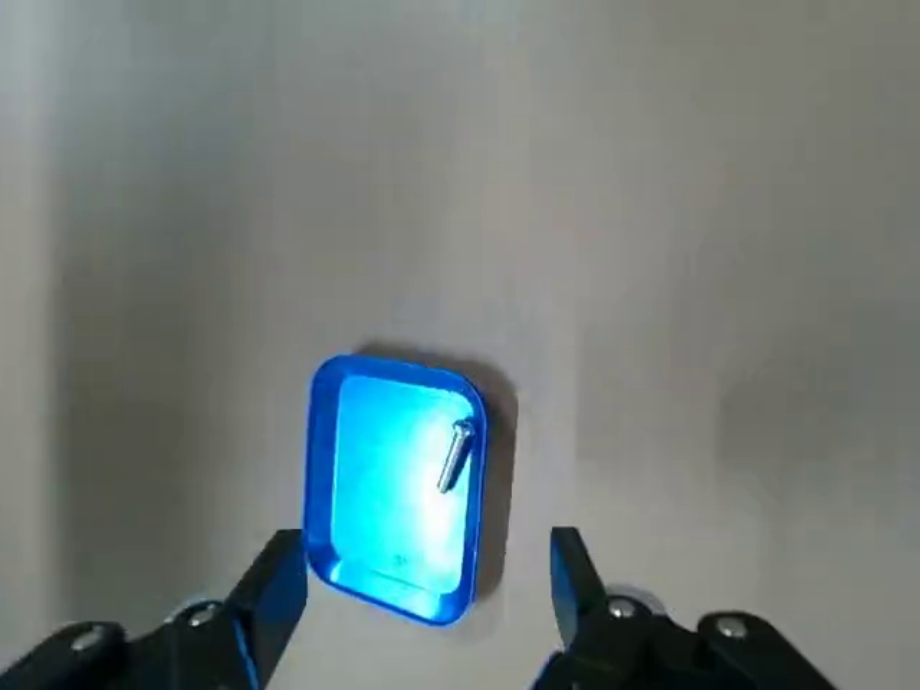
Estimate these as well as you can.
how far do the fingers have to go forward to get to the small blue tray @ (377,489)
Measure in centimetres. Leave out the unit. 9.3
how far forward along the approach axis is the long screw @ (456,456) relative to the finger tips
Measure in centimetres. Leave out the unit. 7.2
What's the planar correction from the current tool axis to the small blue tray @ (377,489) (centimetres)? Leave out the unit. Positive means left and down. [3.0, 2.0]
